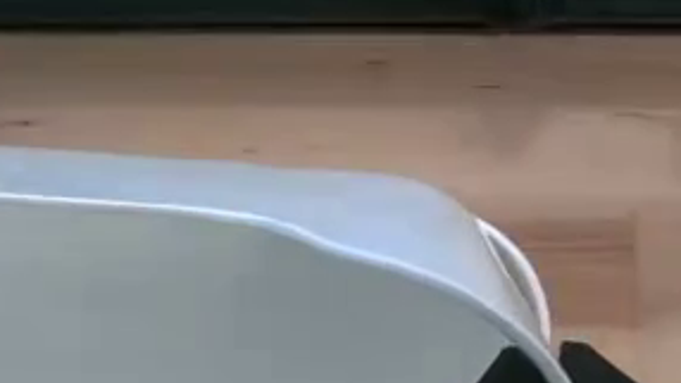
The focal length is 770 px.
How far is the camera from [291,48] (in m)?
0.27

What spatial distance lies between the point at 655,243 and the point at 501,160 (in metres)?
0.06

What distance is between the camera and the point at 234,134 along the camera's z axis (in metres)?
0.27

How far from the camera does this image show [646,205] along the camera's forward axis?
0.24m

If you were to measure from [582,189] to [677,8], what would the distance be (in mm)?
65

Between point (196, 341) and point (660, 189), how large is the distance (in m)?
0.16

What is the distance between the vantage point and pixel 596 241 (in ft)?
0.81

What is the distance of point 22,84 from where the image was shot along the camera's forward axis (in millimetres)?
289

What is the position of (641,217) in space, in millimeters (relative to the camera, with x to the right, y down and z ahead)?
(100, 8, 244)

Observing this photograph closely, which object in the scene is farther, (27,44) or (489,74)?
(27,44)

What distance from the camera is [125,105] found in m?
0.28

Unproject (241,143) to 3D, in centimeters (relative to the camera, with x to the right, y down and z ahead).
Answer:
(-3.2, -1.6, 27.2)

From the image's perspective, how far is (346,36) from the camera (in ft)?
0.88

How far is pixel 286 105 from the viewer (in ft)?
0.89

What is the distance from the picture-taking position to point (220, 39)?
0.910 feet

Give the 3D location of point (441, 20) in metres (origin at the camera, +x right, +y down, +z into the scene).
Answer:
(0.034, -0.056, 0.255)

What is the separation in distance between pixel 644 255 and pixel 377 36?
11.6 cm

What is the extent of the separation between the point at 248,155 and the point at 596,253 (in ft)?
0.40

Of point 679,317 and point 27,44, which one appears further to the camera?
point 27,44

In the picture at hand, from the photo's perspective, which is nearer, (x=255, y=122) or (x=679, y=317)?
(x=679, y=317)

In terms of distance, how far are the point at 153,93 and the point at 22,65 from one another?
4.7cm
